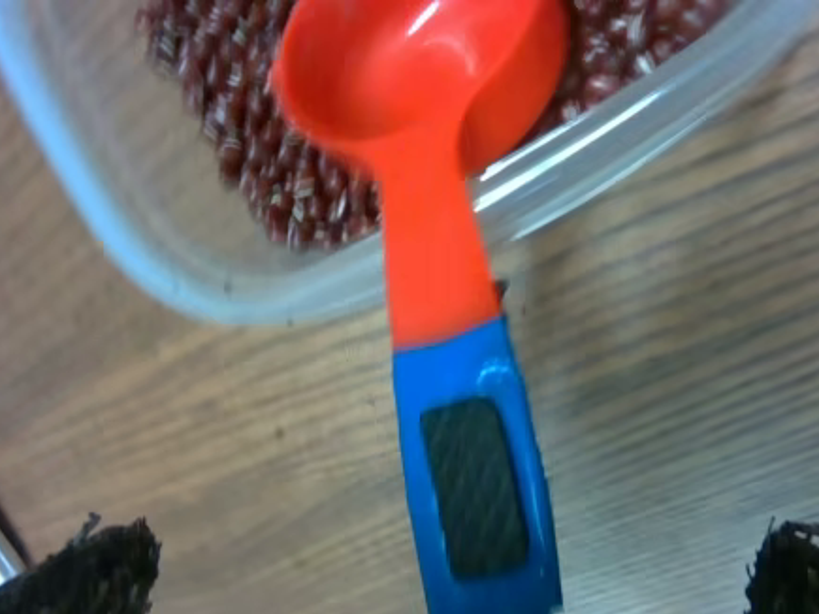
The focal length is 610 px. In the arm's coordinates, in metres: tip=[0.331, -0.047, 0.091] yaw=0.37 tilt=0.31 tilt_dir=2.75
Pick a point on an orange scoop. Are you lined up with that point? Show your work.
Orange scoop: at (413, 78)
Spot straight below the gripper: (458, 560)
Offset right in the image ≈ -0.028 m
Offset up in the image ≈ 0.083 m
Image right, in the arm's axes = (cos(yaw), sin(yaw)) = (cos(0.37), sin(0.37)) = (0.932, 0.362)
Image up, in the arm's axes = (-sin(yaw), cos(yaw)) = (-0.362, 0.932)
Move = offset right * image right + offset up * image up = -0.028 * (0.932, 0.362) + 0.083 * (-0.362, 0.932) = (-0.056, 0.067) m
Target = tip + move = (0.331, -0.047) + (-0.056, 0.067) = (0.275, 0.020) m
Distance to move = sqrt((-0.056)^2 + 0.067^2) = 0.087 m
Lined up (within 0.02 m)? 0.087 >= 0.02, so no
